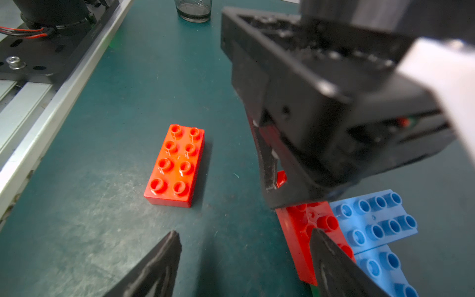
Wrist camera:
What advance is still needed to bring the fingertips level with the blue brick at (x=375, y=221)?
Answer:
0.032 metres
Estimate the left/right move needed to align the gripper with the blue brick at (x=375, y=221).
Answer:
right: 0.107 metres
